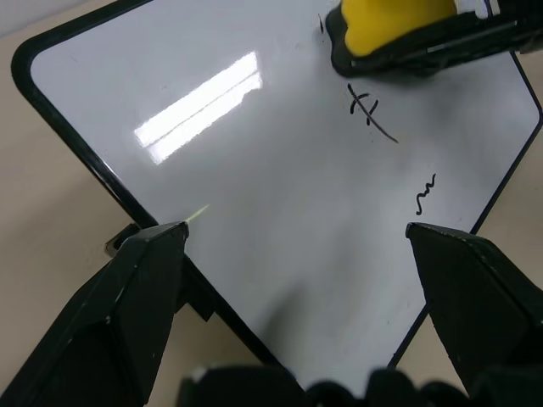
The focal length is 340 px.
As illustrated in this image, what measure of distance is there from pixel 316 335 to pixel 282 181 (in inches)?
2.61

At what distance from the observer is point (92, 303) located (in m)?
0.060

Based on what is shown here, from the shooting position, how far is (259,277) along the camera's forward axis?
0.131 meters

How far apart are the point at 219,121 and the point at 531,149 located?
9.39 inches

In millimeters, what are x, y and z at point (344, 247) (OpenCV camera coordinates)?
(34, 19, 153)

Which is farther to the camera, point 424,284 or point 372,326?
point 372,326

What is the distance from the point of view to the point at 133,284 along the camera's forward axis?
0.066m

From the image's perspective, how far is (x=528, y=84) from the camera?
250 millimetres

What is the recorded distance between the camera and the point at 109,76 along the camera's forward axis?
0.114m

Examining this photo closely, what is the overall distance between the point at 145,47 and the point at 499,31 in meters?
0.140

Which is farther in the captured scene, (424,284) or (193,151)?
(193,151)

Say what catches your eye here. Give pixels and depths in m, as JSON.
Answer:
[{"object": "cross-like stroke", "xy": [371, 112], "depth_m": 0.172}, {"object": "wavy squiggle", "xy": [425, 192], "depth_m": 0.183}]

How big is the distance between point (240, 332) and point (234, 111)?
0.285 feet

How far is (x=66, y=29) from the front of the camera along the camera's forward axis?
0.109 m

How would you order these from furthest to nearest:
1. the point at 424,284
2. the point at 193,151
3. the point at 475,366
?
the point at 193,151 → the point at 424,284 → the point at 475,366

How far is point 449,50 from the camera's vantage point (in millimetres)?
143

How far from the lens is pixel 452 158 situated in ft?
0.646

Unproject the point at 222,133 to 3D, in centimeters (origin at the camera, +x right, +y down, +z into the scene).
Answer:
(-1.9, -2.8, 13.3)
